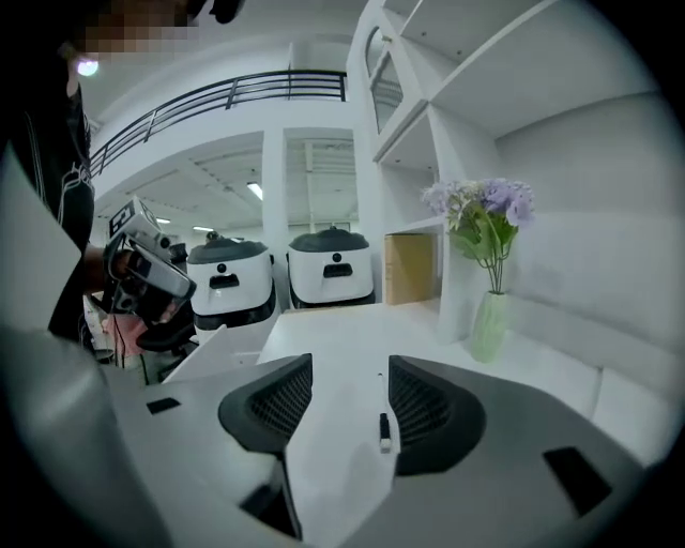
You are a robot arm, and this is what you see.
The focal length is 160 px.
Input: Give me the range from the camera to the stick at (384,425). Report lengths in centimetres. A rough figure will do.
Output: Depth: 15 cm.
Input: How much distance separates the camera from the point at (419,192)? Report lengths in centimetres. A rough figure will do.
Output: About 51 cm.
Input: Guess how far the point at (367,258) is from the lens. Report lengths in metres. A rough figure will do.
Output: The point at (367,258) sits about 0.98 m away.
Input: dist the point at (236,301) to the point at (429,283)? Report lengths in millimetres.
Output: Best guess: 976 mm.
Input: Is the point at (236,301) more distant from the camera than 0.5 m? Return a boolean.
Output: true
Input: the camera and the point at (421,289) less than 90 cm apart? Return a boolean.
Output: true
